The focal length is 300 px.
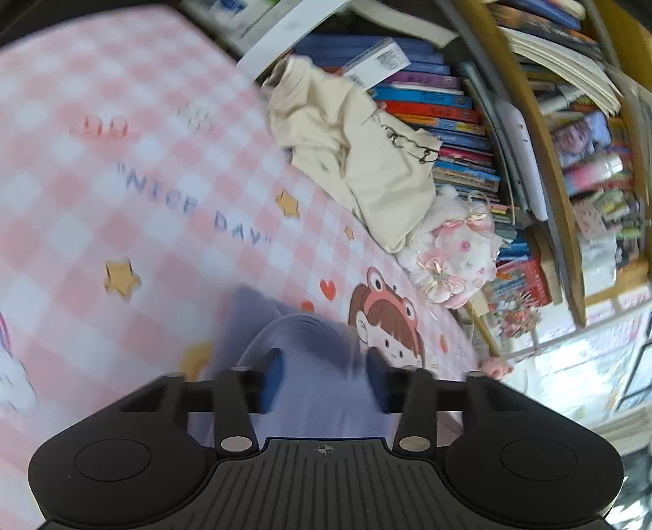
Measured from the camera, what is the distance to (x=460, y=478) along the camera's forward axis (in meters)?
0.05

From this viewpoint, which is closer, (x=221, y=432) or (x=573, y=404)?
(x=221, y=432)

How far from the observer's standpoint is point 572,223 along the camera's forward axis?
43.8cm

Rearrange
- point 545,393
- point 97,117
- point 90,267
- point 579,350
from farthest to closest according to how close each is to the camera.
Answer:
point 545,393 → point 579,350 → point 97,117 → point 90,267

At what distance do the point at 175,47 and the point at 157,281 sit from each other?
1.009ft

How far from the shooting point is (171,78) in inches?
9.53

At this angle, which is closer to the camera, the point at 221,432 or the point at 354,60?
the point at 221,432

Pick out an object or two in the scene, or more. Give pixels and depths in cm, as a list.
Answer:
- checked mat (102, 212): 16.2 cm
- bookshelf (469, 135): 44.8 cm

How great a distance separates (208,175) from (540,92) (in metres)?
0.53

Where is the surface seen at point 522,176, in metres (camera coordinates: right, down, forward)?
(0.326, -0.175, 0.410)

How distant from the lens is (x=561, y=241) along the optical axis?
54.8cm

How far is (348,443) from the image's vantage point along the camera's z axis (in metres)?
0.06

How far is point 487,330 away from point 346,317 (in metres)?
0.58

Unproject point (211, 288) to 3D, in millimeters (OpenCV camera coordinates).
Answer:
(-87, 5, 218)

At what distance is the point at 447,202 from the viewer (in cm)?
46.3

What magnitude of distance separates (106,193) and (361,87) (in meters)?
0.36

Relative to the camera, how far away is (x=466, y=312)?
0.69 metres

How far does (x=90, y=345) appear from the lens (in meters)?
0.14
